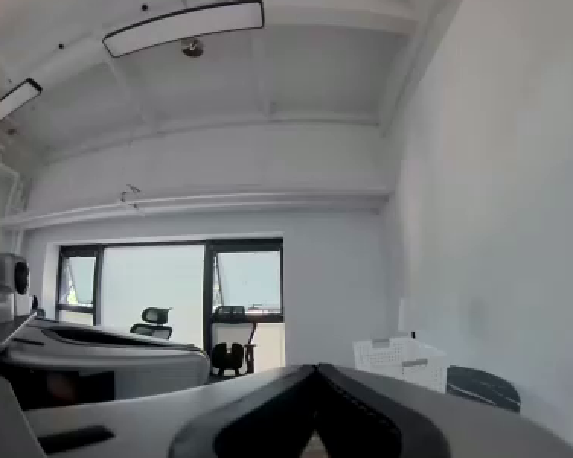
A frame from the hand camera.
- Who is nearer to the camera, point (304,162) or point (415,238)? Return JSON.
- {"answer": "point (415,238)"}
- Who's closer to the camera, point (118,184) or point (165,61)? Return JSON.
- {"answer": "point (165,61)"}
- Out of point (485,201) and point (134,198), which is closer in? Return JSON.
- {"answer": "point (485,201)"}
- How far away does point (464,251) sit from the point where this was shot (feet)? Return JSON.
- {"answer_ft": 3.1}
- Straight-line distance, point (118,184) to point (165,61) (feet)? Return JSON.
- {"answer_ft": 4.9}
- Q: distance between point (304,162) and point (485,201) (feet)? Return JSON.
- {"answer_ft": 6.0}
- How far does point (134,198) sit from point (464,251) (feet)? Return JSON.
- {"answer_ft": 8.6}
